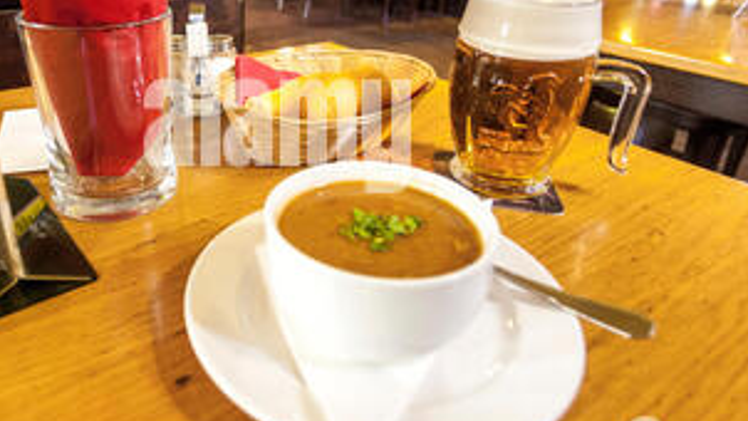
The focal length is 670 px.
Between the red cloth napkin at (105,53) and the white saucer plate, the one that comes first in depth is the white saucer plate.
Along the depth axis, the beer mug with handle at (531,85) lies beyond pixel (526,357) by 0.162 metres.
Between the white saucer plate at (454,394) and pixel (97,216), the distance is 0.266 metres.
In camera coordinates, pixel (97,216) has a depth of 0.457 metres.
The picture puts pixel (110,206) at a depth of 0.461 metres.
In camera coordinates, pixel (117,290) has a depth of 0.388 metres.
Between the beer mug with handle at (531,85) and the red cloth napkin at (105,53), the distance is 0.289 metres.
